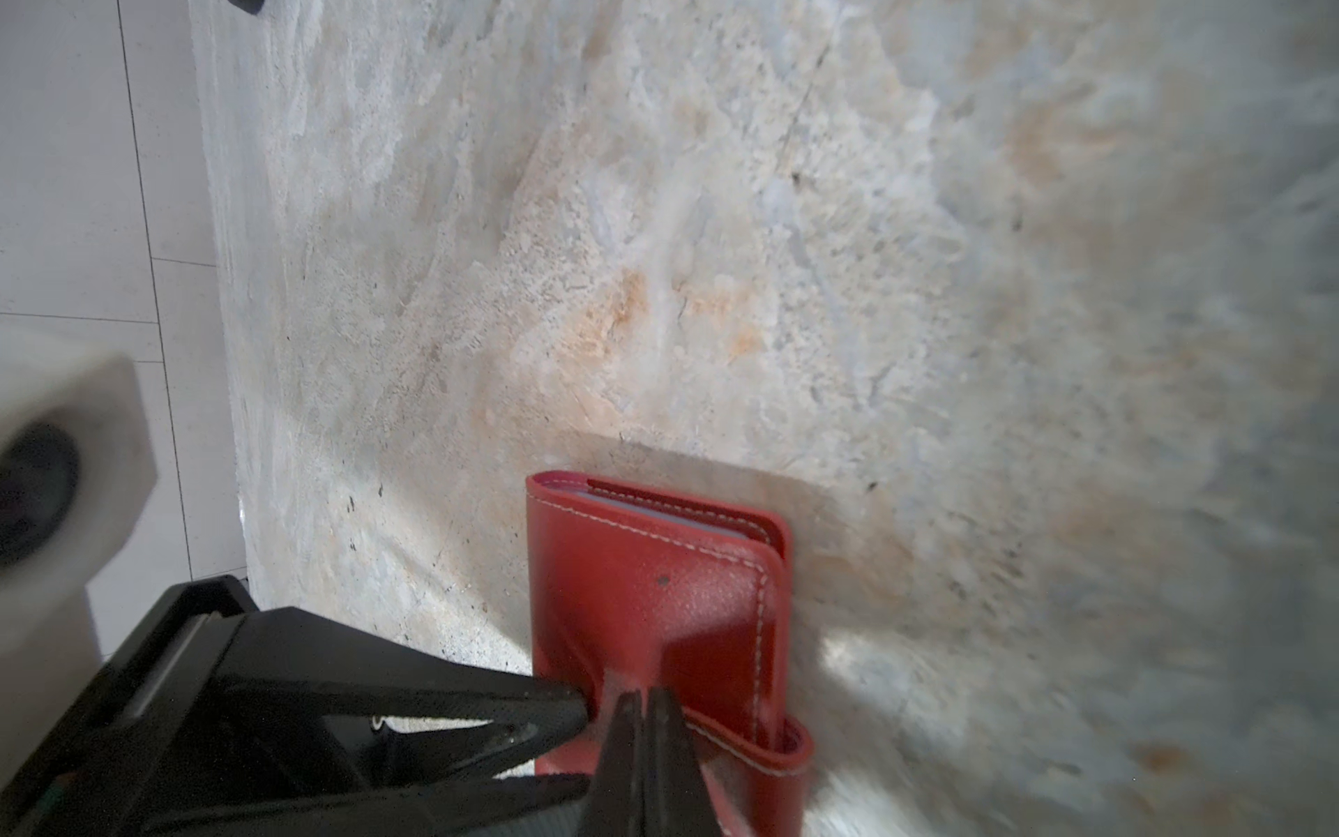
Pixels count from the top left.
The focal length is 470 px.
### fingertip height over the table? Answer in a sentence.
The fingertips are 24 millimetres off the table.

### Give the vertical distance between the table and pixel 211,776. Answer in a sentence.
Relative to the table, the height of pixel 211,776 is 82 millimetres.

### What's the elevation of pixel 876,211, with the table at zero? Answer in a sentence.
Measured up from the table, pixel 876,211 is at 0 millimetres.

